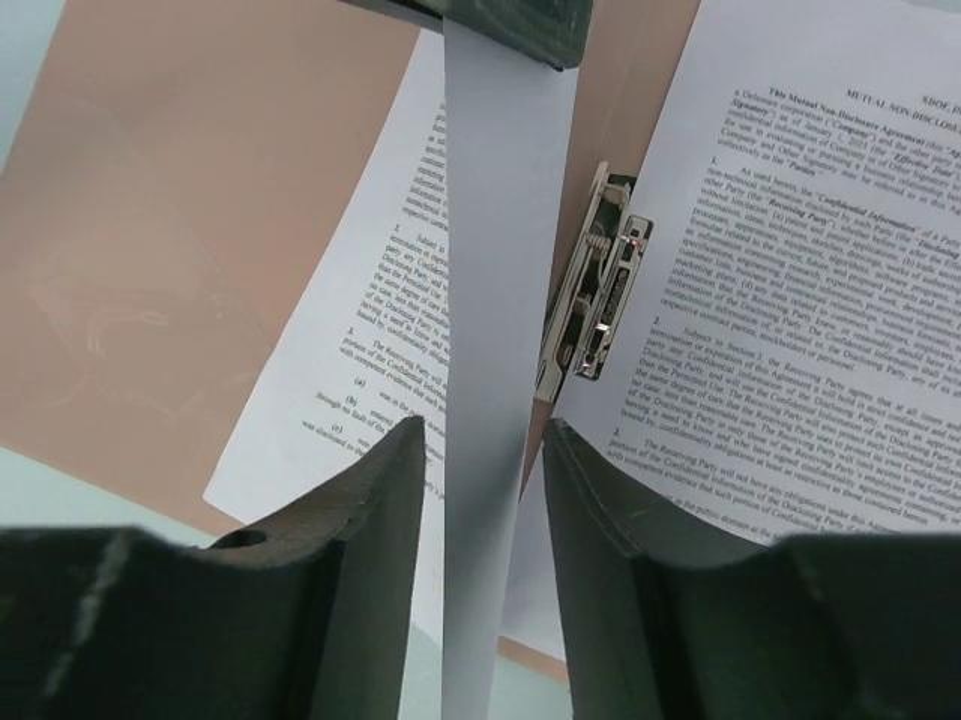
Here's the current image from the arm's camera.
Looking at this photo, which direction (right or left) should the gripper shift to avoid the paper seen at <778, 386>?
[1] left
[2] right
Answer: [1]
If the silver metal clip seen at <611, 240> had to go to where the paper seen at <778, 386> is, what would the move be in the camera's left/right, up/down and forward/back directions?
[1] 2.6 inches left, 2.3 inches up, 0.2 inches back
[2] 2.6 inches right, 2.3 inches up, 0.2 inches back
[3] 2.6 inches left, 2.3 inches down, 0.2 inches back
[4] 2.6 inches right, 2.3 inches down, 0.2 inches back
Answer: [4]
